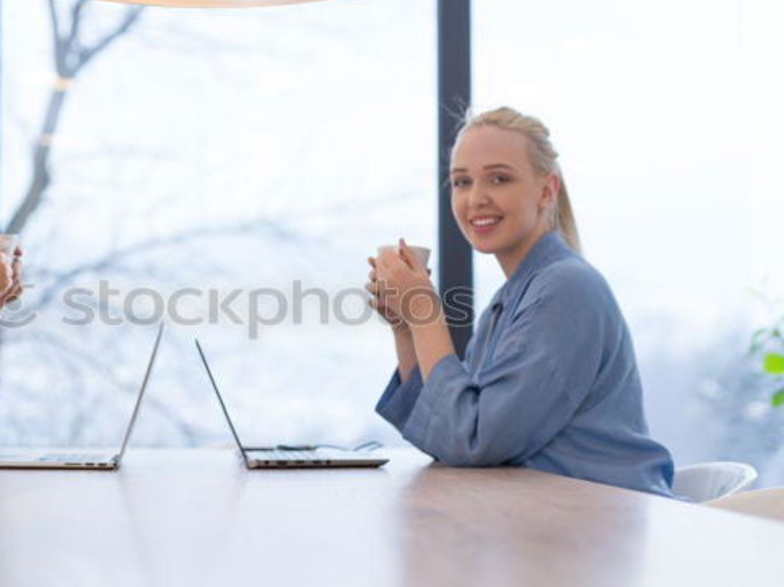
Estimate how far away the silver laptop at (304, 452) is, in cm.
167.5
